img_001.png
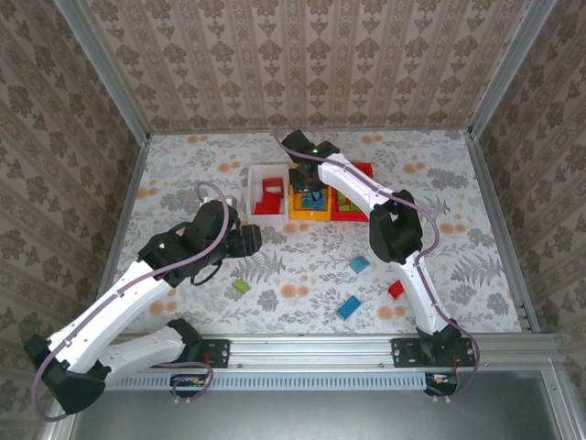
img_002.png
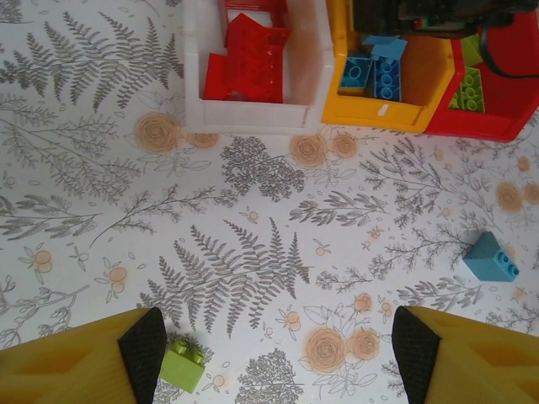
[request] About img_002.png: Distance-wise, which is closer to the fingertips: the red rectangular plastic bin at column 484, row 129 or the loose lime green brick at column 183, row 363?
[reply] loose lime green brick
